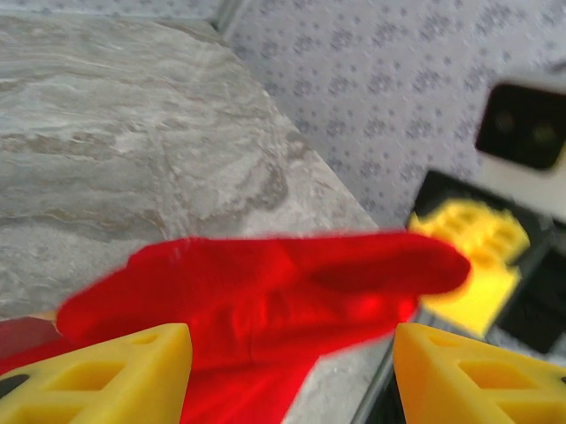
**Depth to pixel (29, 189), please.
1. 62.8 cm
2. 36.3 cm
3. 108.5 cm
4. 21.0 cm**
2

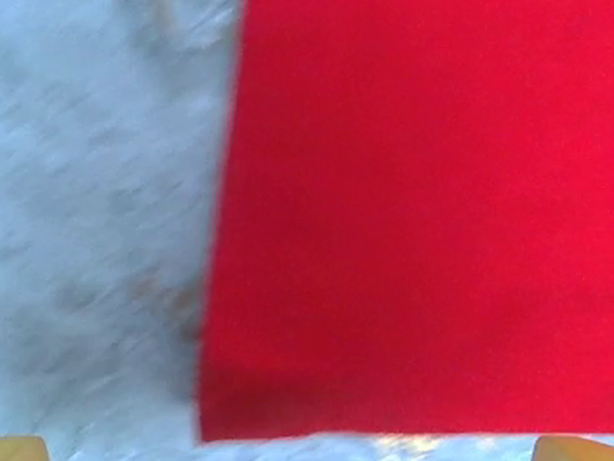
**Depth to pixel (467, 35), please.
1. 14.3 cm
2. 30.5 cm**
1

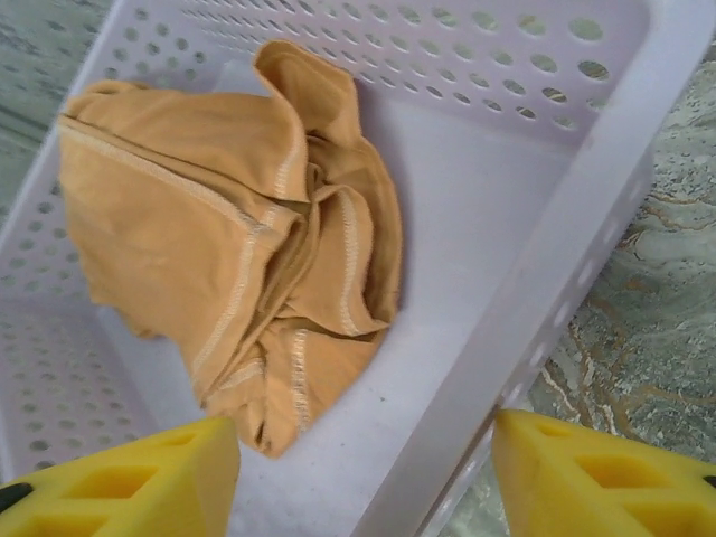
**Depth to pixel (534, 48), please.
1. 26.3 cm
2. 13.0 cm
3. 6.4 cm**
2

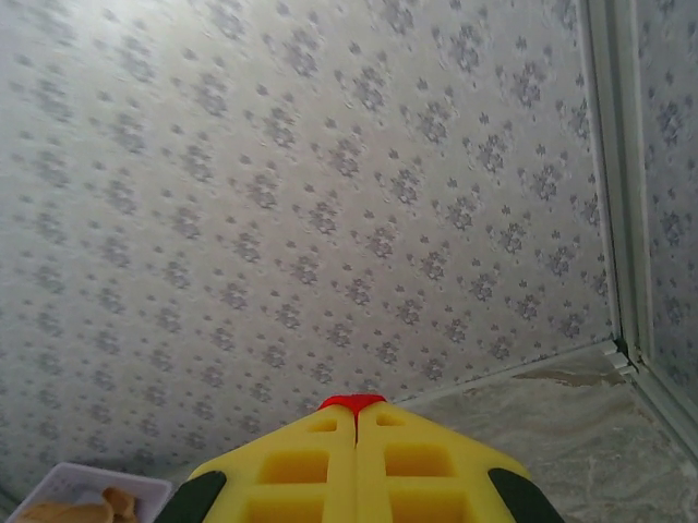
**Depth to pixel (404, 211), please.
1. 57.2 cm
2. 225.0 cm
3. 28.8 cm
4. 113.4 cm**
1

